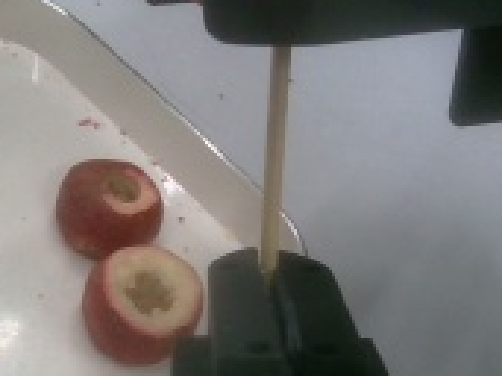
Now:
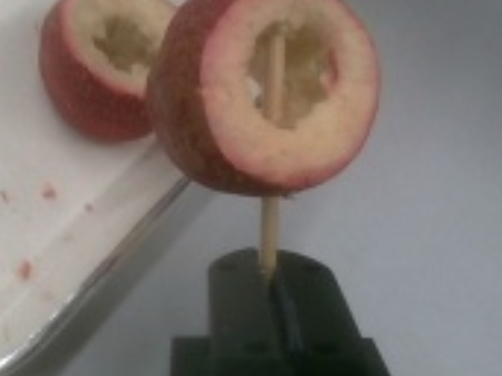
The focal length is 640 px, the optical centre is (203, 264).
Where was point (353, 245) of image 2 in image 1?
out of view
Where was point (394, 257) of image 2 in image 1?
out of view
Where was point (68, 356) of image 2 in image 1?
out of view
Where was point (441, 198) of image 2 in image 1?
out of view
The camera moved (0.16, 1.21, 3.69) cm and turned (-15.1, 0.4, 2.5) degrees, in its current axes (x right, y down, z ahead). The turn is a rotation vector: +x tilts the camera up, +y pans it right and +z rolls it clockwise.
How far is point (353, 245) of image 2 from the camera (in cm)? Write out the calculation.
Same point in image 1: out of view, so can't triangulate
Estimated depth: about 15.8 cm
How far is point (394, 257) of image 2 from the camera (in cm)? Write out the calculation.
Same point in image 1: out of view, so can't triangulate
Estimated depth: about 16.2 cm
